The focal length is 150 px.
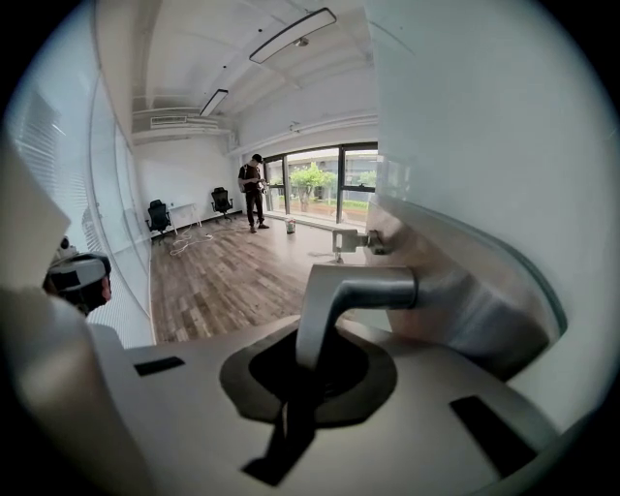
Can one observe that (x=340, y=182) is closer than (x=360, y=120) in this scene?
No

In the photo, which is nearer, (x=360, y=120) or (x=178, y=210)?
(x=360, y=120)

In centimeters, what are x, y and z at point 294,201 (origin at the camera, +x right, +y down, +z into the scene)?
(-42.6, -118.1, 394.6)

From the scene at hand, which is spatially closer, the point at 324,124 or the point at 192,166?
the point at 324,124

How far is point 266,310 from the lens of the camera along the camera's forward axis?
124.5cm

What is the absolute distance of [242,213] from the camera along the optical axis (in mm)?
4733

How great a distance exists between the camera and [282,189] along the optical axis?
4.014 meters

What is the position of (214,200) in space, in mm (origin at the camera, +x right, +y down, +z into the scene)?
(-2937, -1366, 3920)

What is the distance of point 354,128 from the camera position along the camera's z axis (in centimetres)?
214.9

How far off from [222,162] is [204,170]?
630mm

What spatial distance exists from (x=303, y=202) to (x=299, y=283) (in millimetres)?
2646

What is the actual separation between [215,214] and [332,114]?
4339mm

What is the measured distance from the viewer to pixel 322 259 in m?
2.079

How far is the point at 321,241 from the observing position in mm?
2617

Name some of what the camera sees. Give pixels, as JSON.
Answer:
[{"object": "lever handle", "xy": [354, 291]}]

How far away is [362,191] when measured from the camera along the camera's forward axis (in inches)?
106.03

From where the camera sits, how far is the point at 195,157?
10.796ft

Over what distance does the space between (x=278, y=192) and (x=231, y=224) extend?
5.397 ft
